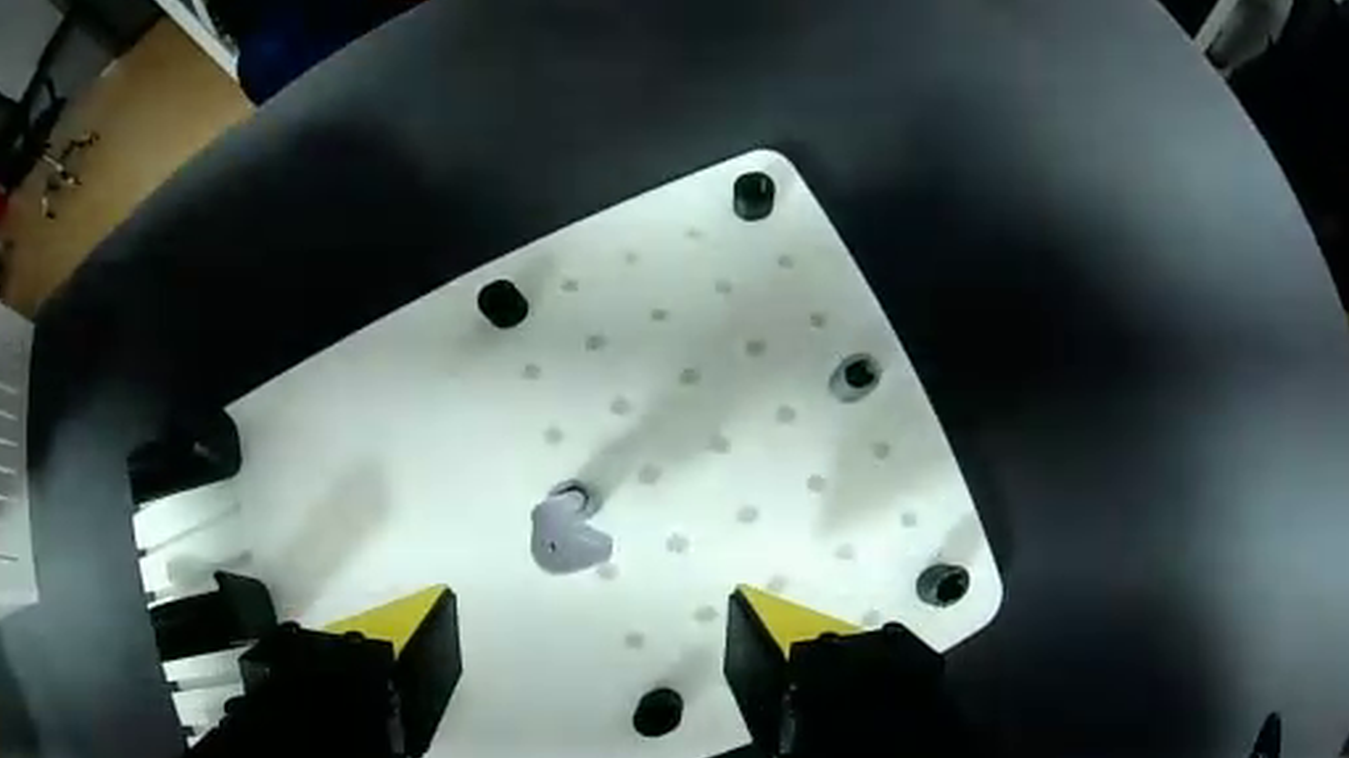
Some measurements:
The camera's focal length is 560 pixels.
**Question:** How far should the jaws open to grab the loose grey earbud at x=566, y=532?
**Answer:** Approximately 0.014 m.

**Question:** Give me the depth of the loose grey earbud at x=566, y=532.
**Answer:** Approximately 0.116 m.

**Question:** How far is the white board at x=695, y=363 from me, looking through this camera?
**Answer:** Approximately 0.152 m.

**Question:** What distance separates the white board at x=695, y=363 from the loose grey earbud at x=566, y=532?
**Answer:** Approximately 0.062 m.

